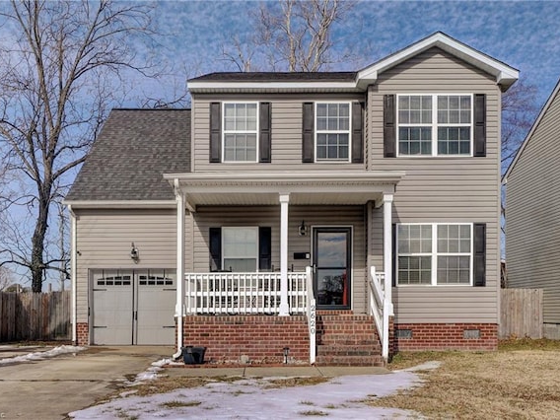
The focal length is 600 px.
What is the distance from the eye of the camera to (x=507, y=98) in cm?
2877

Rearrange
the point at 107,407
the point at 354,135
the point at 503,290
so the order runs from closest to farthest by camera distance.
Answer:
the point at 107,407 → the point at 354,135 → the point at 503,290

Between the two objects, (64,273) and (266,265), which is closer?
(266,265)

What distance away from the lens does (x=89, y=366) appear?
10.8 meters

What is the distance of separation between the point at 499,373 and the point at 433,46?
7.25m

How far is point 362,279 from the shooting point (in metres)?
13.5

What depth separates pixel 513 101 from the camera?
2898cm

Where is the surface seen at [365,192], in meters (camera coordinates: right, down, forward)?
(1.73, -0.35, 12.06)

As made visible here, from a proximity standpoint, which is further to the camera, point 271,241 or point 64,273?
point 64,273

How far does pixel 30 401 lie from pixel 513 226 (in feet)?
59.5

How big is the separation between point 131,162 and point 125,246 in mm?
2449

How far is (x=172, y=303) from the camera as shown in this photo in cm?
1535

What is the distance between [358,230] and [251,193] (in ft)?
9.56

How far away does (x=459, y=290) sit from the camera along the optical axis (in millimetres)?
12893

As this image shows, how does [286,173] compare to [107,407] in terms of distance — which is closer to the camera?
[107,407]

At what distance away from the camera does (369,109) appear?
13.2 metres

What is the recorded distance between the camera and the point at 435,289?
12907 millimetres

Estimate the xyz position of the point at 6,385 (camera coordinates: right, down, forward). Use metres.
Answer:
(-4.01, 2.57, 8.80)

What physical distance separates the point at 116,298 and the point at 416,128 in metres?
8.53

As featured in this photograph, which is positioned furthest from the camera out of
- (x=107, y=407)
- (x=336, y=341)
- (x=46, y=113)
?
(x=46, y=113)

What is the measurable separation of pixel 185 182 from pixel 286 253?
2435 millimetres

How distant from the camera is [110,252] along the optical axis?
49.7 feet

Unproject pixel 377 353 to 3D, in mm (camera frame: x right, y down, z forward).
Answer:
(1817, 2684, 11144)
